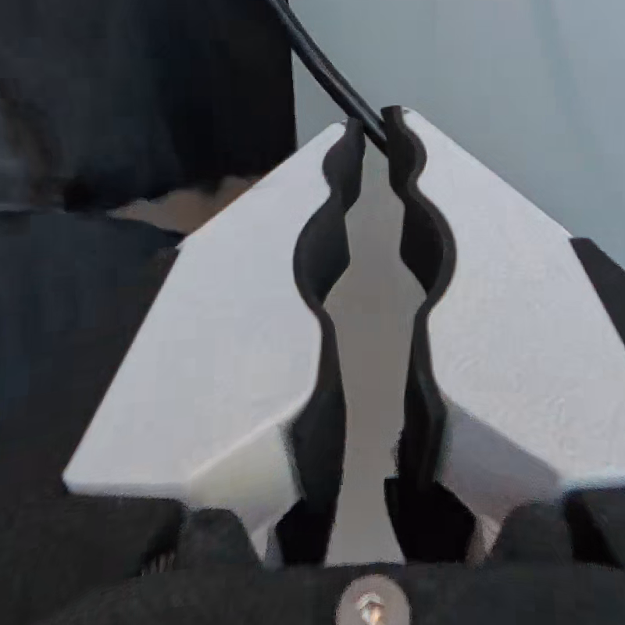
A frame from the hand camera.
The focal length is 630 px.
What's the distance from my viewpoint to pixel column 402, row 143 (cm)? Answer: Close to 11.7cm.
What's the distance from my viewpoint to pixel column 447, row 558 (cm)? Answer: Close to 20.9cm.
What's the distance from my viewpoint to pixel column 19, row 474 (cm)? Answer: Close to 7.4cm.
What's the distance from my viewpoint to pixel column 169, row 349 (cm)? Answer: Close to 8.4cm.
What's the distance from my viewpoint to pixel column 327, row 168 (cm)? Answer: Close to 11.2cm.
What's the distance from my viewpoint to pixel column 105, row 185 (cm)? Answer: Close to 30.3cm.
